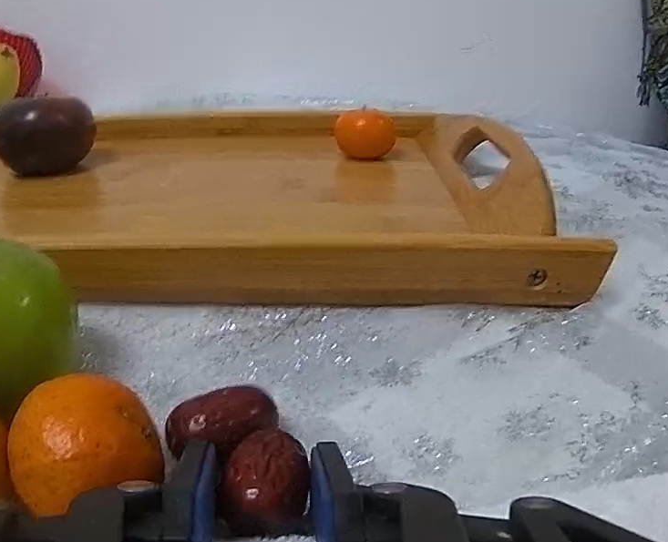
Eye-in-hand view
hey which is further back, point <657, 378> or point <126, 193>
point <126, 193>
Give the 3D distance separating point <187, 236> and point <657, 378>. [centimetres] Digits only.
17.4
In terms of distance to the camera, which is greater: point <187, 236> or point <29, 448>?
point <187, 236>
Let me check the distance from point <122, 245> to point <447, 104>. [centimetres] Digits only.
61.9
How far would I have to move to get from point <271, 240> to point <126, 193> in a straight line? [centimetres] Digits only.
14.5
Is distance camera to point <122, 245> smaller than 30 cm? Write 1 for yes and 0 for no.
1
What's the distance to point <447, 104> from the camera position? [centimetres] Digits only.
78.3
